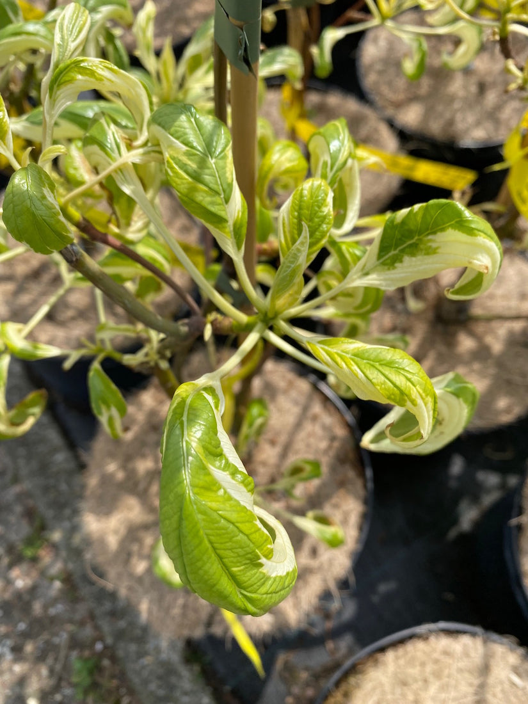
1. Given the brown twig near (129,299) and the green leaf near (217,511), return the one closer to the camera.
green leaf
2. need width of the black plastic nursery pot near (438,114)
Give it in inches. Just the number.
7.5
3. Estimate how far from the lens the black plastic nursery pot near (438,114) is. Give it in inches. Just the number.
31.1
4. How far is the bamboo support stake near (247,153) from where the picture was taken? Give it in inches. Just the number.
12.6
